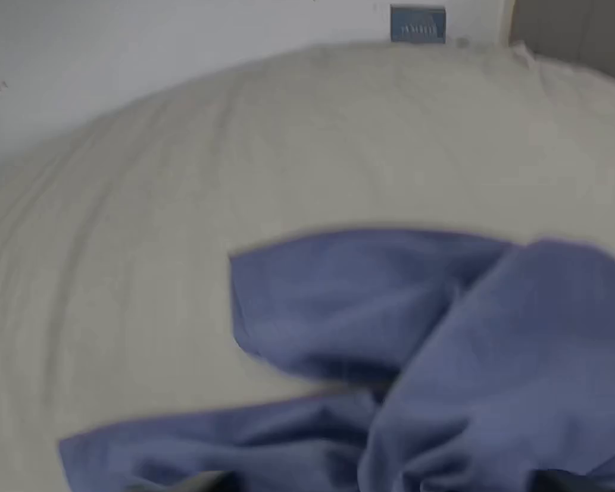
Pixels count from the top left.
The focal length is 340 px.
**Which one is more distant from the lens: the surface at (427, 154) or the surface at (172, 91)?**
the surface at (172, 91)

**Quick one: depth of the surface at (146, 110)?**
approx. 66.6 centimetres

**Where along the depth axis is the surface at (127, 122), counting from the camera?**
approx. 63.5 centimetres

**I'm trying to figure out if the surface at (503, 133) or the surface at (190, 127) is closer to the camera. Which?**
the surface at (503, 133)

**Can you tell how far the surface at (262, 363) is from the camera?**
approx. 19.5 centimetres

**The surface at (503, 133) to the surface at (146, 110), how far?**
approx. 67.8 centimetres

